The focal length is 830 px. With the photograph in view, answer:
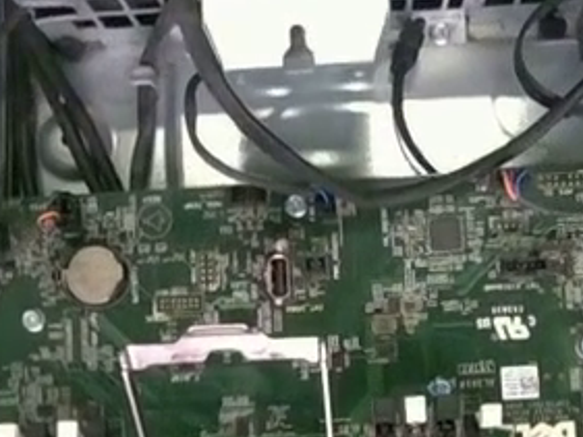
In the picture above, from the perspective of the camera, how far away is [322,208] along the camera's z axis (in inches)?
11.22

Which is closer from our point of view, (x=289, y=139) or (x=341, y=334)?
(x=341, y=334)

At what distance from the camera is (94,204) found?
301 millimetres

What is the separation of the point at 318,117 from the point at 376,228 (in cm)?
5.1

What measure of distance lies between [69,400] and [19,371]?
21 mm

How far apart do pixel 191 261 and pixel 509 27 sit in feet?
0.488

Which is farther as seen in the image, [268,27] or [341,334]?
[341,334]

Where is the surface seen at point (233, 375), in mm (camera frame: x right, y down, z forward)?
(-20, 55, 284)

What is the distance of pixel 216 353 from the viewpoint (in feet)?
0.938

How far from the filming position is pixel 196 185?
1.027 ft

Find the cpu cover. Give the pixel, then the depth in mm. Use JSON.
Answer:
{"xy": [231, 409], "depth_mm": 281}

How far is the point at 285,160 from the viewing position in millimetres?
253

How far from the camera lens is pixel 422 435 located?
0.880 ft

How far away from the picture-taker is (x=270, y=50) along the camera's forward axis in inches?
8.63

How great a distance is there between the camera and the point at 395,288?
286 mm

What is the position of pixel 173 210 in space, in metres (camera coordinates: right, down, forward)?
(-0.041, -0.002, 0.298)

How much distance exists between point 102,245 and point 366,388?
105 millimetres

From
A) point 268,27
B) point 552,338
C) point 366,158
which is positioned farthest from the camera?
point 366,158
